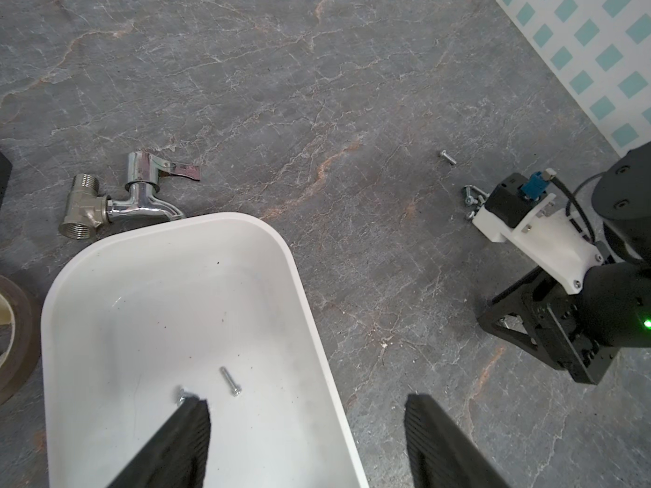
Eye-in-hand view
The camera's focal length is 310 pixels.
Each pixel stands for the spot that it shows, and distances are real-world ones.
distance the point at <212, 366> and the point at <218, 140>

Somewhere around 219 millimeters.

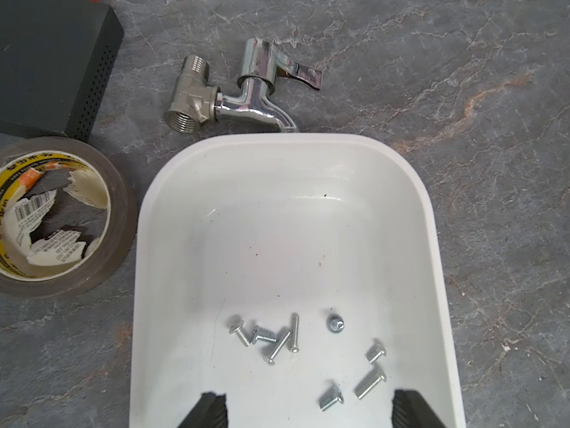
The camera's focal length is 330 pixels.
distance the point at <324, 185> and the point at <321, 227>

Somewhere around 29 millimeters.

